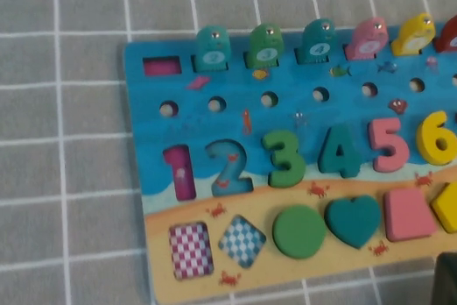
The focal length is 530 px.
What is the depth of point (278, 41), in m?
0.365
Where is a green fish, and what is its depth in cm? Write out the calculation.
Position in the image: (262, 45)
Edge pixels: (249, 44), (284, 49)
Span in pixels = √((284 − 249)² + (49 − 44)²) = 35 px
Real span ≈ 2.4 cm
Depth = focal length × real span / span in pixels = 530 × 2.4 / 35 = 36.3 cm
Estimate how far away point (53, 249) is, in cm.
32.4
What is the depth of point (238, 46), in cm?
39.1
